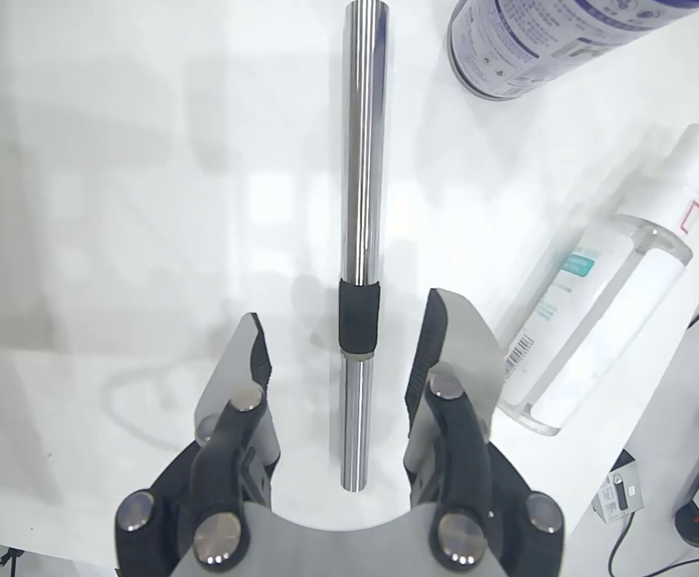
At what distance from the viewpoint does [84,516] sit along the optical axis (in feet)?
0.700

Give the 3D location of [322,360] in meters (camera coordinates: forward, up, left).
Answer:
(0.177, -0.040, 0.016)

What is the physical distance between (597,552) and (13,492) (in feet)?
4.971

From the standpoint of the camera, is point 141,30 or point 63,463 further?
point 63,463

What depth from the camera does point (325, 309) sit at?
168mm

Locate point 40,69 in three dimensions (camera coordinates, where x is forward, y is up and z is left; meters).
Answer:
(0.132, 0.093, 0.132)

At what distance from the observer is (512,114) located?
0.459ft

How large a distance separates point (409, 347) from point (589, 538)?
1337 millimetres

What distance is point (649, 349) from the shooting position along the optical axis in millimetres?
174

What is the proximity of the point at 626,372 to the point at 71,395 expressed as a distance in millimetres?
318

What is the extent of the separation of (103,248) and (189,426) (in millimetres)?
108

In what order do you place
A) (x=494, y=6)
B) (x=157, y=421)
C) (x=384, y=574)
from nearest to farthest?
(x=384, y=574), (x=494, y=6), (x=157, y=421)

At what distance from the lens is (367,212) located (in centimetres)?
14.1

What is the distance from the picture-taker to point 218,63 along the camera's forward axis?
0.133 meters

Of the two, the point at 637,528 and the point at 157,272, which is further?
the point at 637,528

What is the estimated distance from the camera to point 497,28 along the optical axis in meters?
0.095

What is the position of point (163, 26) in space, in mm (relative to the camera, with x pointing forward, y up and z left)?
(128, 105, 75)

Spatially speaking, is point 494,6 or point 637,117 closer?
point 494,6

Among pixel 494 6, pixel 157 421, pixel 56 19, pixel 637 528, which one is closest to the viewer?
pixel 494 6

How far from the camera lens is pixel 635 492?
2.823ft

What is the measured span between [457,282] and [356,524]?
6.97 inches

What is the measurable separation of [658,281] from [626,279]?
0.47 inches

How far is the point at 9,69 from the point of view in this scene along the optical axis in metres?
0.131
